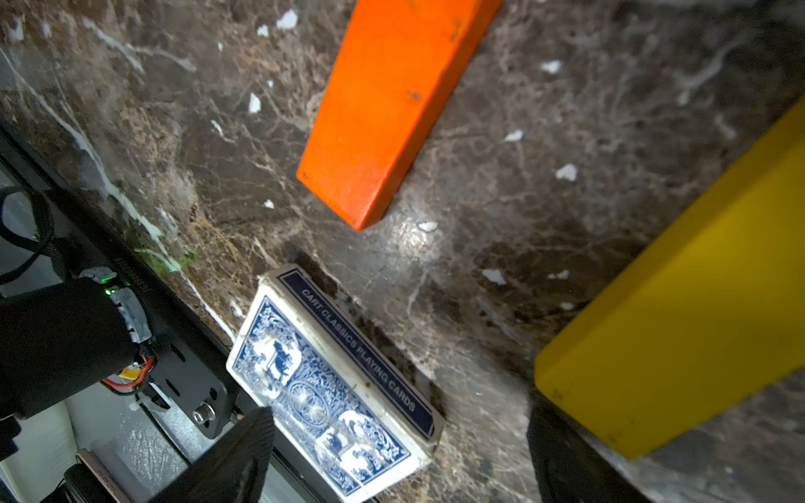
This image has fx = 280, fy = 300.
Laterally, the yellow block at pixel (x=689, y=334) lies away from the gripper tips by six centimetres right.
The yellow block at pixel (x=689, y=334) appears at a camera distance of six centimetres.
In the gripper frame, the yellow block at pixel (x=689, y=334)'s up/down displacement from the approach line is five centimetres up.
